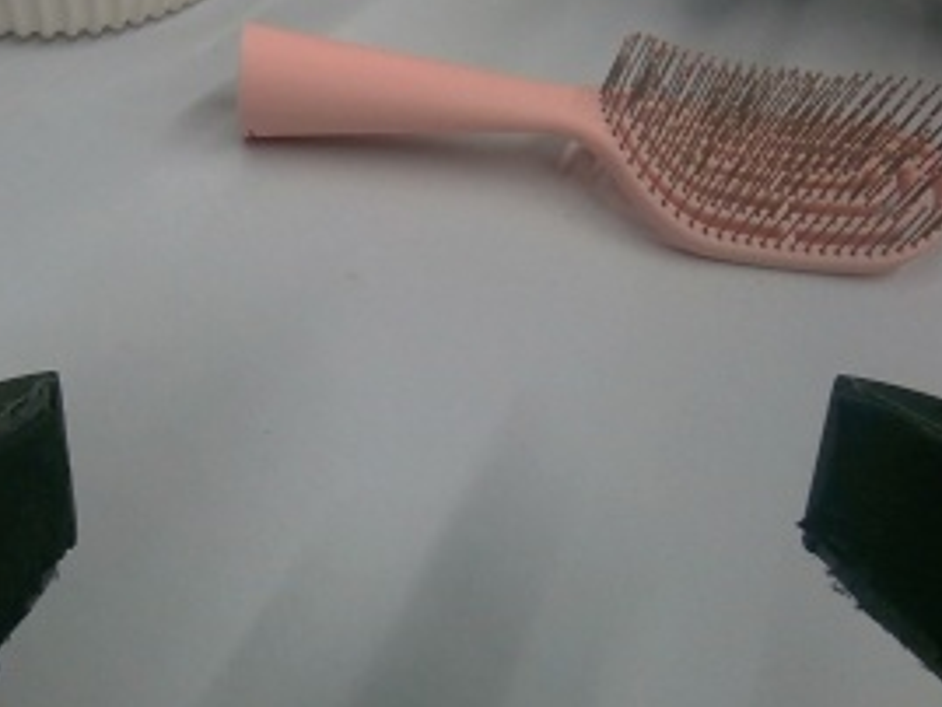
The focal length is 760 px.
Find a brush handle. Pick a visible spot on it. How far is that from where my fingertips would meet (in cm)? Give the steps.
Where the fingertips would meet: pixel (440, 393), depth ≈ 11.2 cm
Brush handle: pixel (323, 85), depth ≈ 20.5 cm
Forward = object depth - fingertip depth = 20.5 - 11.2 = 9.3 cm
Right of the fingertips ≈ -2.3 cm
Down from the fingertips ≈ -7.8 cm
Distance = sqrt(forward^2 + right^2 + down^2) = sqrt(9.3^2 + (-2.3)^2 + (-7.8)^2) = 12.4 cm
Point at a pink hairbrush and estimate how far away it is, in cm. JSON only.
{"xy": [796, 169], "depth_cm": 23.2}
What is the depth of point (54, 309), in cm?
17.4
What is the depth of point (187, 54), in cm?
24.2
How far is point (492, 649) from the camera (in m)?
0.143
